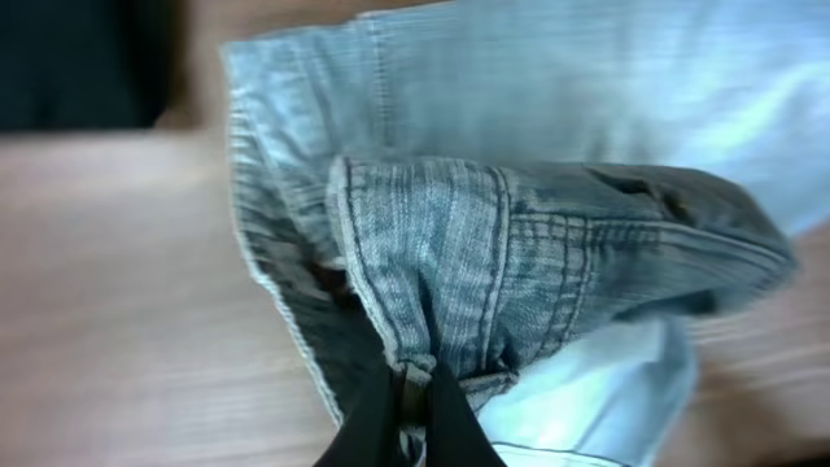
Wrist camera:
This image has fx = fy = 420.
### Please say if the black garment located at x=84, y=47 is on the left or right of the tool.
left

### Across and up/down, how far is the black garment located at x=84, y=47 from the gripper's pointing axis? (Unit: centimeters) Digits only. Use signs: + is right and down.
(-17.7, -6.4)

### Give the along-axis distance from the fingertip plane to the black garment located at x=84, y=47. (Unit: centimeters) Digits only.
17.3

